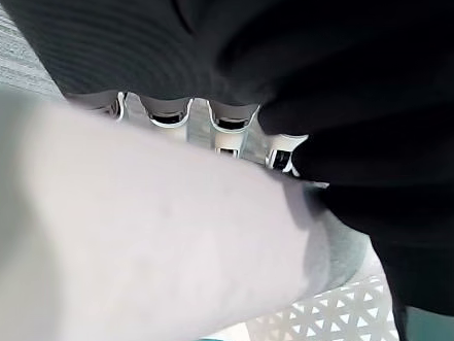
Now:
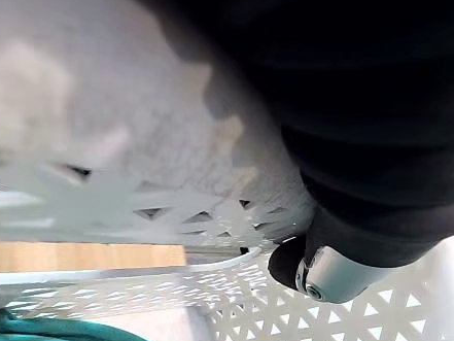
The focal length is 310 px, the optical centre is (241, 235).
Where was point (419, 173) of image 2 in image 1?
on the gripper
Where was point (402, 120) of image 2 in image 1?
on the gripper
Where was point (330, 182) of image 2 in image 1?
on the gripper
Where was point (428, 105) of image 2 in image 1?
on the gripper
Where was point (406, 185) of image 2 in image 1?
on the gripper
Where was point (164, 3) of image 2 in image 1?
on the gripper
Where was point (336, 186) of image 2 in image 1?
on the gripper
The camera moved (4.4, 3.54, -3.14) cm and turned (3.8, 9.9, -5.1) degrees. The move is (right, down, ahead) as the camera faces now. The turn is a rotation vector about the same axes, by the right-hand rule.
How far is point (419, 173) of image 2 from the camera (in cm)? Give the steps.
Same point in image 1: it moves with the camera, so can't triangulate
Depth by eye: about 5.2 cm
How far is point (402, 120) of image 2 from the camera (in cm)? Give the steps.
Same point in image 1: it moves with the camera, so can't triangulate
Depth by eye: about 4.5 cm
